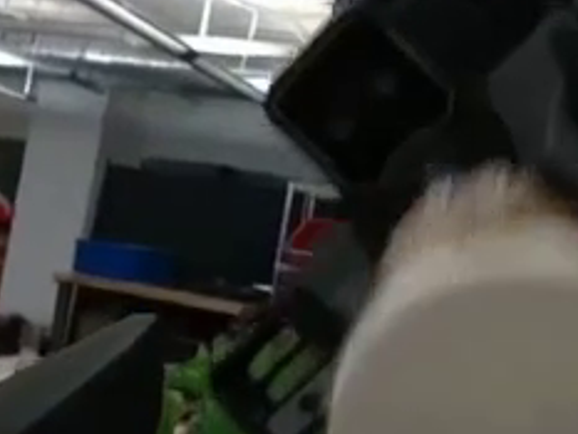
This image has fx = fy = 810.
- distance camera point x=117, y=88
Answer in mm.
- Estimated at 5681 millimeters.
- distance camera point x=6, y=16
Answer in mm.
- Estimated at 5535 millimeters.
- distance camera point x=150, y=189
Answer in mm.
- Estimated at 5418 millimeters.
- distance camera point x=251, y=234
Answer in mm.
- Estimated at 5236 millimeters.
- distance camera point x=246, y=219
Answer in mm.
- Estimated at 5251 millimeters.
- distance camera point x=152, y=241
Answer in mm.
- Estimated at 5357 millimeters.
